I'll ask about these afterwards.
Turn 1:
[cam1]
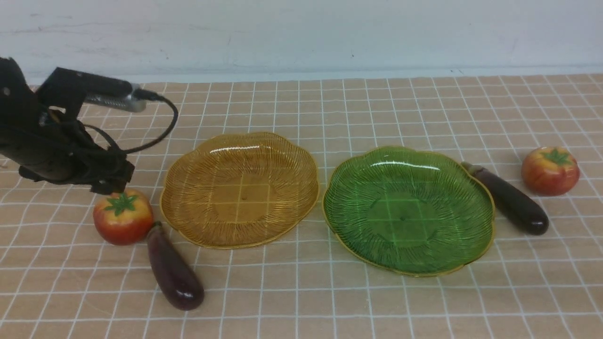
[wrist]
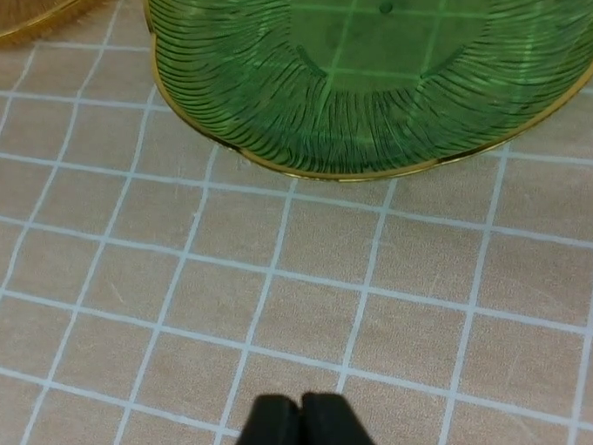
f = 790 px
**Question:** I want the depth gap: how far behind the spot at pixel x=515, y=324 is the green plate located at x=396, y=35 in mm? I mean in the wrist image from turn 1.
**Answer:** 83

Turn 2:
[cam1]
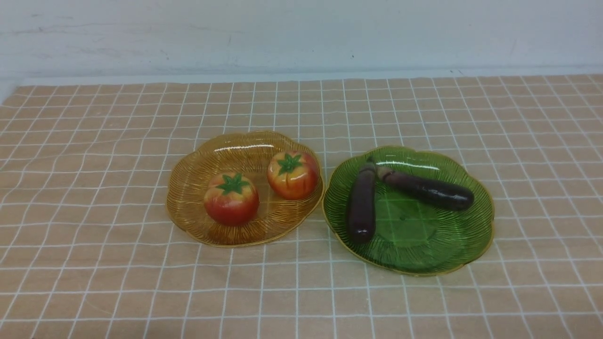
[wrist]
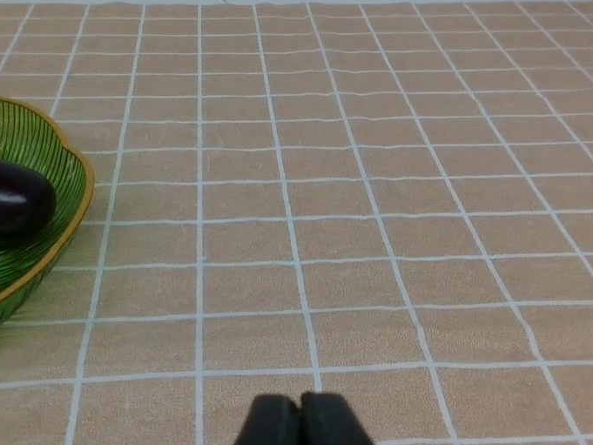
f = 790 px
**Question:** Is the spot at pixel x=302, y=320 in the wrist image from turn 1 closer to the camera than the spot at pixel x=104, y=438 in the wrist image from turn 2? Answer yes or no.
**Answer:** No

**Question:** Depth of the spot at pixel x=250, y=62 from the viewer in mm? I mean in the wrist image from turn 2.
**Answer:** 603

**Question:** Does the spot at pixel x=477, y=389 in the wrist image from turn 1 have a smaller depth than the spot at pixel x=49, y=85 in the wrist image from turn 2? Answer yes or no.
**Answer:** Yes

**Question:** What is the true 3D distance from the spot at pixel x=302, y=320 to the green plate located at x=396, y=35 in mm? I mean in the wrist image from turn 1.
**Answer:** 163

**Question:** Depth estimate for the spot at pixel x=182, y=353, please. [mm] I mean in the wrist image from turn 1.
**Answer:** 374

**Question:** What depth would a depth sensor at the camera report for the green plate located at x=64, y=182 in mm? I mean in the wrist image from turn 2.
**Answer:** 382

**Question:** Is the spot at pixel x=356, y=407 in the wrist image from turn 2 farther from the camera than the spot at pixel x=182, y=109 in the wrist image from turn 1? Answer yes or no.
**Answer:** No

